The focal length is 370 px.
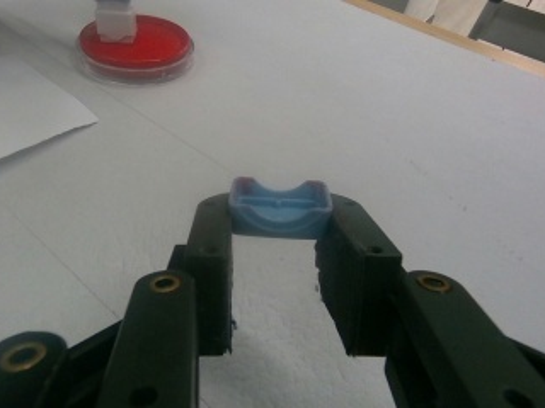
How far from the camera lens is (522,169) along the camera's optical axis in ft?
0.807

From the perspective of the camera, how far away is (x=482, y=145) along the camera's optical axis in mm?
257

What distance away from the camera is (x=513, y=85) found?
12.83 inches

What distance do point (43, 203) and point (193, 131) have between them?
0.293 ft

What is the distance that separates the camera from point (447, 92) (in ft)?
0.982

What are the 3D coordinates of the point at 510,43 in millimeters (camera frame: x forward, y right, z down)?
(1447, 882, -602)

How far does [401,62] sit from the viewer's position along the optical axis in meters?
0.322

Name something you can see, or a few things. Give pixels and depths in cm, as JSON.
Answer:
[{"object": "curved blue cap", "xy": [280, 208], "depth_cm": 8.2}]

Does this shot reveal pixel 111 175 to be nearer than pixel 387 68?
Yes

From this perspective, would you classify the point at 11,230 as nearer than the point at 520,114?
Yes

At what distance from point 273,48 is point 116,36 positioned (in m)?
0.123

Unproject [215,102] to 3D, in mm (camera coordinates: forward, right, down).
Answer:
(237, -37, -66)

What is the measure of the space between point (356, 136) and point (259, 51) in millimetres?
116

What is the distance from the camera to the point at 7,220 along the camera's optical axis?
15.2 centimetres

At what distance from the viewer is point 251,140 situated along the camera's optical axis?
8.58 inches

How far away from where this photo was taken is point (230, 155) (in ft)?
0.674

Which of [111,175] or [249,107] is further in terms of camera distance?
[249,107]

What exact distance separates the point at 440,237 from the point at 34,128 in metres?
0.220
